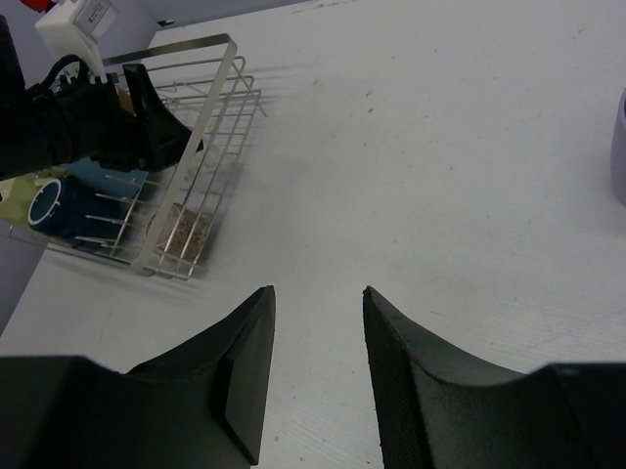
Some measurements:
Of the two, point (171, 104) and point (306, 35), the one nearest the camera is point (306, 35).
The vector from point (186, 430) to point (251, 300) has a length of 7 centimetres.
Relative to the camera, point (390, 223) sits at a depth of 39 centimetres.
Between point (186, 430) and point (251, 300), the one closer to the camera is point (186, 430).
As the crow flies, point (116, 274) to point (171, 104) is 31 centimetres.
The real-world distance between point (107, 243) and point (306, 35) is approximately 43 centimetres.
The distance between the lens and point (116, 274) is 57 centimetres.
